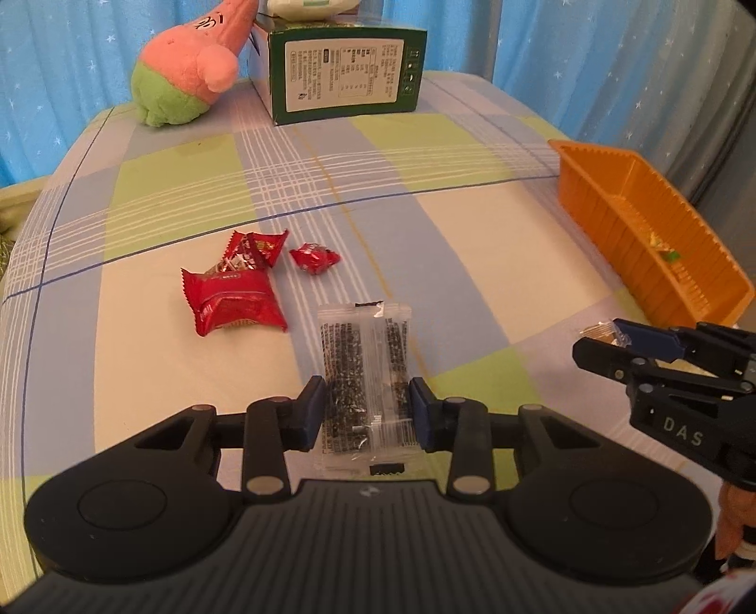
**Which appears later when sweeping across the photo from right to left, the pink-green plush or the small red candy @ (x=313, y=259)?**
The pink-green plush.

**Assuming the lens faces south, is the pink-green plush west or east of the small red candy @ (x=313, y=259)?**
East.

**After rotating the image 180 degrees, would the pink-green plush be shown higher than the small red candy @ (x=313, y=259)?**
No.

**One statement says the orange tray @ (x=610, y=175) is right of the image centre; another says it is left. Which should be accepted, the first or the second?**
The first.

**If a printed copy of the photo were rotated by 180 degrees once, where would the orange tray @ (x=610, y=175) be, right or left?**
Left.

